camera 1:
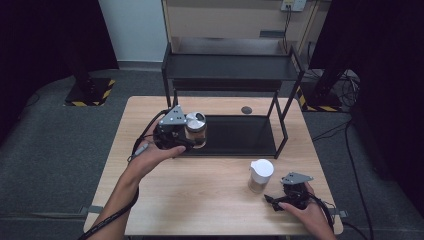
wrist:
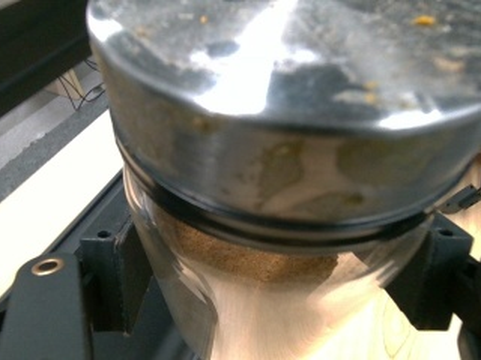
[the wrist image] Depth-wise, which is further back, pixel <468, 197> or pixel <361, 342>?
Pixel <468, 197>

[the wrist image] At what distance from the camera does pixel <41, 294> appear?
5.8cm

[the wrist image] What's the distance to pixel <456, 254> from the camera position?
7.6cm

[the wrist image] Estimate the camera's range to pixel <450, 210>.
33.1cm

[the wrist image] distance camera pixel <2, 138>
143.3cm

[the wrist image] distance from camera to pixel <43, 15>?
22.9cm

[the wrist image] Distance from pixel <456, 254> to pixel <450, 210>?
30.1cm

